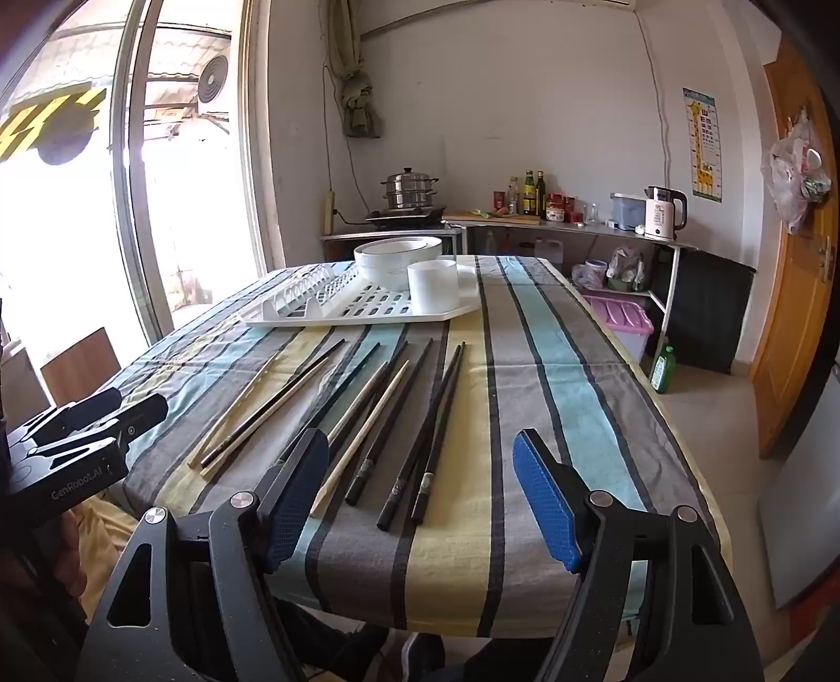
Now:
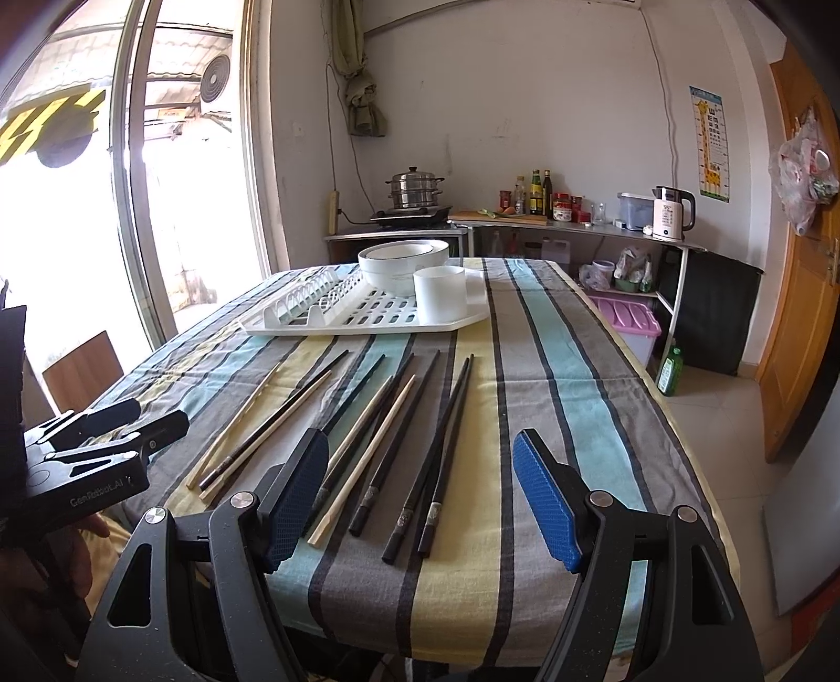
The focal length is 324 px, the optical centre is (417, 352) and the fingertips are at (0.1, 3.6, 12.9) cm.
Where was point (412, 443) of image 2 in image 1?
[405, 421]
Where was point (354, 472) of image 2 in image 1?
[350, 447]
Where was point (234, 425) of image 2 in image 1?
[234, 409]
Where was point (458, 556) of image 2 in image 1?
[449, 522]
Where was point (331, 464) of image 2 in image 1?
[328, 440]
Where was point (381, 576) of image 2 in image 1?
[376, 541]
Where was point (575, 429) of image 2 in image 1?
[562, 409]
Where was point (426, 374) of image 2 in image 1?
[419, 360]
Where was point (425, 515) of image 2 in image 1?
[418, 485]
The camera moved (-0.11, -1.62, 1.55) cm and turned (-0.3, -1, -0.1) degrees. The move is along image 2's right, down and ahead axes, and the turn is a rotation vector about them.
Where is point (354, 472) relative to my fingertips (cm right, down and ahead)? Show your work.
In image 1: (350, 447)
Lens distortion: too large to triangulate
Depth by eye ~ 21.8 cm
Right of the camera ~ -4.6 cm
Down from the camera ~ 8.6 cm
Offset = (right, down, depth) - fingertips = (-4.6, 8.6, 21.8) - (0.1, 3.6, 12.9) = (-4.7, 5.0, 8.9) cm
Between the fingers? no
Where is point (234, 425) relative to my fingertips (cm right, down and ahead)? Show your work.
In image 1: (234, 409)
Lens distortion: too large to triangulate
Depth by eye ~ 26.8 cm
Right of the camera ~ -17.5 cm
Down from the camera ~ 7.0 cm
Offset = (right, down, depth) - fingertips = (-17.5, 7.0, 26.8) - (0.1, 3.6, 12.9) = (-17.6, 3.4, 13.9) cm
Between the fingers? no
